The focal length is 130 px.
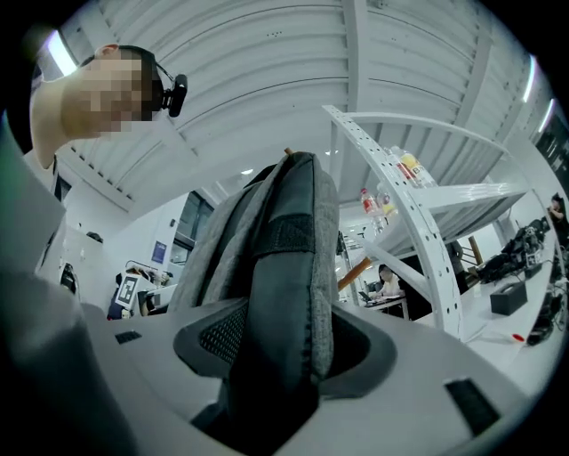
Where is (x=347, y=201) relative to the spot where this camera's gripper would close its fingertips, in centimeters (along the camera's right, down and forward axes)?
(42.7, -23.3, 75.3)

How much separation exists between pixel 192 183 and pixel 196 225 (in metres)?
3.049

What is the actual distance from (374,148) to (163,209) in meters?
3.711

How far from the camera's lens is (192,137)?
114.1cm

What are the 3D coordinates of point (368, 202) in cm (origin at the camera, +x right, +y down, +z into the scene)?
(32.4, -9.9, 47.2)

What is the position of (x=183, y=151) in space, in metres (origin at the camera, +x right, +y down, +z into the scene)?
(-1.161, -0.872, 1.204)

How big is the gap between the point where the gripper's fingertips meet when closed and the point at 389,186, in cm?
28.0

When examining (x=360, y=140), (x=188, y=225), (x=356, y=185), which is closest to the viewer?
(x=360, y=140)

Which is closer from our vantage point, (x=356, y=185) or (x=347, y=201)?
(x=356, y=185)

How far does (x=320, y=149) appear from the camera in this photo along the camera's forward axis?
150.3 cm

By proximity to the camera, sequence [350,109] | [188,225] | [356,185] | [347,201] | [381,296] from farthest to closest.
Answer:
[188,225] → [381,296] → [350,109] → [347,201] → [356,185]

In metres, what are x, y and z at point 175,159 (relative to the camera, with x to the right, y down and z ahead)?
(-1.324, -0.825, 1.260)

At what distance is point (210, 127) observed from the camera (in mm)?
1104

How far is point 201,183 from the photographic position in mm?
1418

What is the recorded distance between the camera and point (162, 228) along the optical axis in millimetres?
2395

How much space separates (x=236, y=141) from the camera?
128.8 centimetres

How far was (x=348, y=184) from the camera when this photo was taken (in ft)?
2.385

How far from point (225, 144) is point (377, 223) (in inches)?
63.38

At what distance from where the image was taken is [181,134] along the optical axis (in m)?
1.081

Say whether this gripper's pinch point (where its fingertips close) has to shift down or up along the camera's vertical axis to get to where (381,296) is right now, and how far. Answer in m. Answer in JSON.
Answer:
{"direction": "down", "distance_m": 1.048}

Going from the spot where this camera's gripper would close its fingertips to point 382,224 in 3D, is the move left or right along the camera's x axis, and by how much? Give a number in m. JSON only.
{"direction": "right", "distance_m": 0.337}

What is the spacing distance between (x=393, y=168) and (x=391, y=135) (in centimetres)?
43.5

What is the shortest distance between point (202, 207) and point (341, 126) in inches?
193.23

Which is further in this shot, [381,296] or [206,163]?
[381,296]

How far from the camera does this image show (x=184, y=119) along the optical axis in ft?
3.126

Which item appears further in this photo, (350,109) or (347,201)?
(350,109)

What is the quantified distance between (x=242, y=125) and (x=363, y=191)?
133.9 centimetres
